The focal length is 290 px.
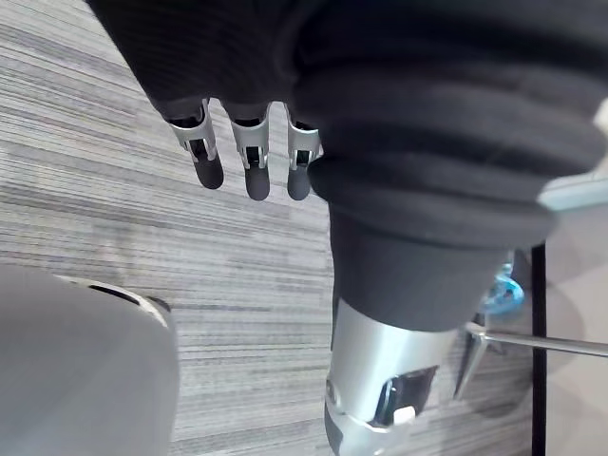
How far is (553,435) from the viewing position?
3.794 feet

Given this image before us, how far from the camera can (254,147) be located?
0.459ft

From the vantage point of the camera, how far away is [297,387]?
2.148 ft

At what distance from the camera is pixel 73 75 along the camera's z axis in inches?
18.88

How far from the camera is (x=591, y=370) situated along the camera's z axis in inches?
42.75

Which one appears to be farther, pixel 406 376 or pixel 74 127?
pixel 74 127

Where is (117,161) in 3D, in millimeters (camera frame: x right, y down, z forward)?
(-339, -130, 503)

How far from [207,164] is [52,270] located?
0.465 m

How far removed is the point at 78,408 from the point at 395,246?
0.264 m

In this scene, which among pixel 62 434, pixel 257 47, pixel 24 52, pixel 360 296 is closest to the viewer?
pixel 257 47

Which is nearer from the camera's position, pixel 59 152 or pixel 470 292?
pixel 470 292

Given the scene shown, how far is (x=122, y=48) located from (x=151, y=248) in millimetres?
515

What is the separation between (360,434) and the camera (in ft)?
0.347

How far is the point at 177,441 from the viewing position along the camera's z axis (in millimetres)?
523

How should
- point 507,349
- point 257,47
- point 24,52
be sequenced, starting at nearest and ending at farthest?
point 257,47 → point 24,52 → point 507,349

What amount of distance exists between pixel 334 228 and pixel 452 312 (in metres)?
0.038

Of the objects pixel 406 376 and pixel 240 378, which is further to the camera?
pixel 240 378

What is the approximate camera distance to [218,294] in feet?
1.887

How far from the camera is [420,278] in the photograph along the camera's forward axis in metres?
0.069

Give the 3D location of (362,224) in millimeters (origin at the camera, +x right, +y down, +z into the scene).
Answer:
(12, -3, 68)

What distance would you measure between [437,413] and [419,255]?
105.0cm

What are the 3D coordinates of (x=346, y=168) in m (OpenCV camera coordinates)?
(0.007, -0.015, 0.062)
